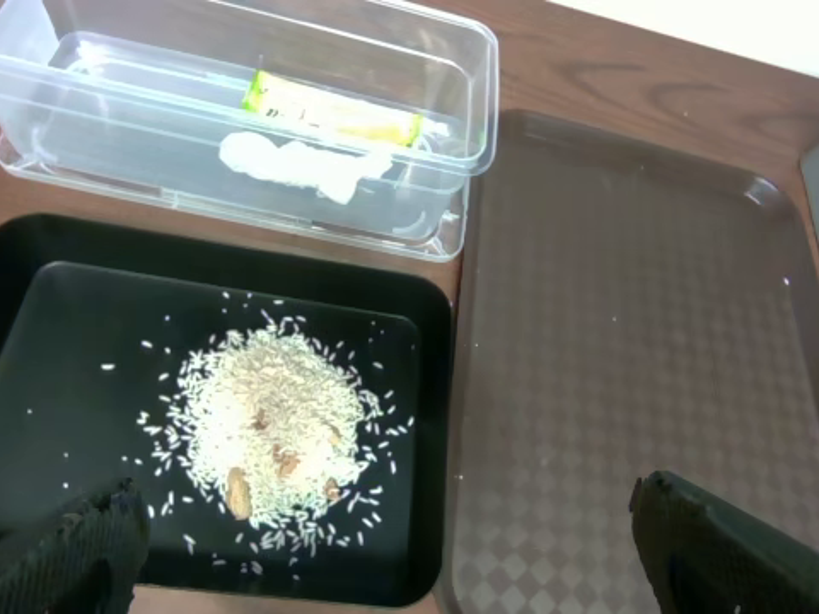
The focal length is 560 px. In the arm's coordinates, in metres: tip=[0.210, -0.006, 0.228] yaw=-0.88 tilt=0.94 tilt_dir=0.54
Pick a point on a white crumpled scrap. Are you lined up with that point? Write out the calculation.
White crumpled scrap: at (289, 162)
Spot straight below the gripper: (294, 562)
Error right in the image ≈ -0.024 m
Error up in the image ≈ 0.219 m
Image right, in the arm's axes = (cos(yaw), sin(yaw)) = (cos(-0.88), sin(-0.88)) = (0.637, -0.771)
Image up, in the arm's axes = (-sin(yaw), cos(yaw)) = (0.771, 0.637)
Move = error right × image right + error up × image up = -0.024 × (0.637, -0.771) + 0.219 × (0.771, 0.637) = (0.154, 0.158) m
New position = tip + move = (0.210, -0.006) + (0.154, 0.158) = (0.364, 0.152) m
Length of the move = √(0.154² + 0.158²) = 0.221 m
Lined up (within 0.02 m)? 0.221 ≥ 0.02, so no
